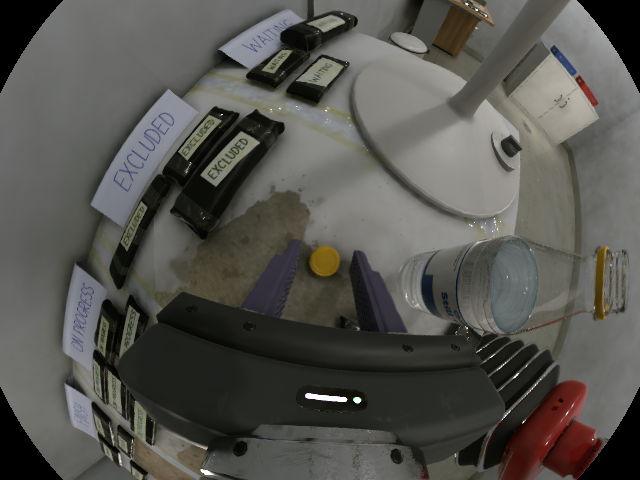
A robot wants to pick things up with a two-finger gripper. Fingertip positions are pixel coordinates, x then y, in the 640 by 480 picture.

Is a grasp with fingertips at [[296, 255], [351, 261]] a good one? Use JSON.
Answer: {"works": true}

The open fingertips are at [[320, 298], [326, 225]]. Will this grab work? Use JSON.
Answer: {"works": true}

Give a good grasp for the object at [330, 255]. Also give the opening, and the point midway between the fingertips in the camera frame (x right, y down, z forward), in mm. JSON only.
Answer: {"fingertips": [[308, 243], [339, 280]], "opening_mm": 51, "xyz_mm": [4, 23, 220]}

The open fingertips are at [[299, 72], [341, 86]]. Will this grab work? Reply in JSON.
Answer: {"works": true}

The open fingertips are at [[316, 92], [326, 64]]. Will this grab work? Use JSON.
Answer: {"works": false, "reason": "too_narrow"}

